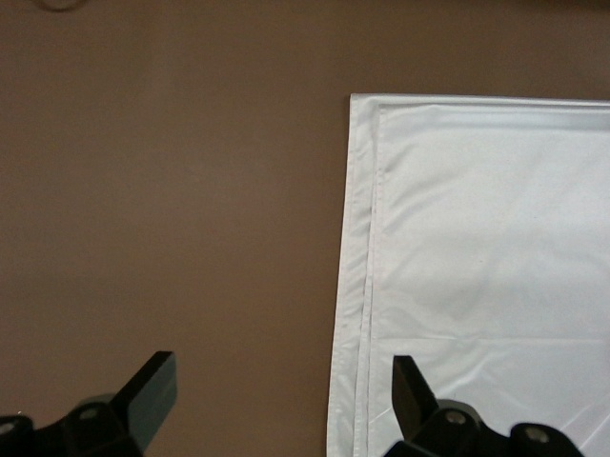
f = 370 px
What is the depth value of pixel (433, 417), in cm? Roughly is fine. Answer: 11 cm
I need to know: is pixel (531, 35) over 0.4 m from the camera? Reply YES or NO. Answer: YES
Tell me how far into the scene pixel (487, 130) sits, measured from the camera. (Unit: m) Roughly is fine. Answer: 0.54 m
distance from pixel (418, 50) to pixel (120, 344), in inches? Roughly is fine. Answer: 26 in
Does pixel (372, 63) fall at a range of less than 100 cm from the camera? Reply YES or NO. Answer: YES
